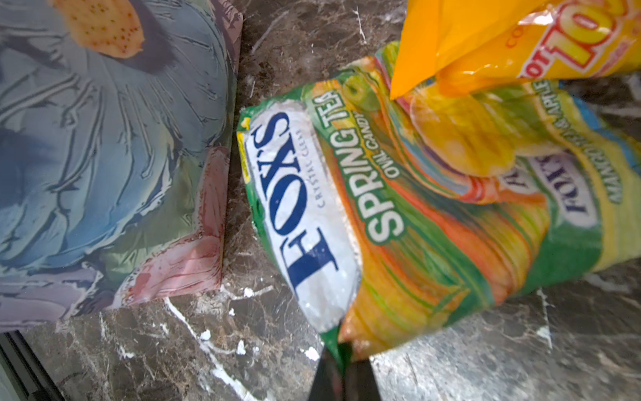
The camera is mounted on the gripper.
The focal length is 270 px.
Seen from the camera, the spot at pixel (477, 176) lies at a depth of 8.8 cm.
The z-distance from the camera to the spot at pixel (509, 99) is 10.2 cm.
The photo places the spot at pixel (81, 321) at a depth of 33.8 cm.
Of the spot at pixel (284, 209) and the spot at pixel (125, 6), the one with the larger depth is the spot at pixel (125, 6).
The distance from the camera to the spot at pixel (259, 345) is 20.2 cm.
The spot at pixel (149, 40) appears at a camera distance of 13.3 cm.
